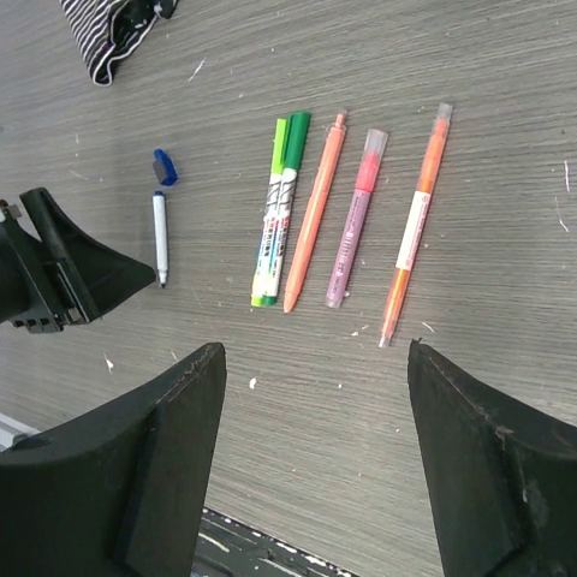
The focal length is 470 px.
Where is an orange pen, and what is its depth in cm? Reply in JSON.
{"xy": [415, 225], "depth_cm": 28.9}
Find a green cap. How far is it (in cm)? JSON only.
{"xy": [299, 119], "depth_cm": 33.4}
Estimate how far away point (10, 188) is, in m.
0.587
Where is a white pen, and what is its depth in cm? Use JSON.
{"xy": [159, 198], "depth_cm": 41.7}
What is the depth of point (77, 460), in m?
0.062
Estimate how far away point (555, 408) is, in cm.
25.4
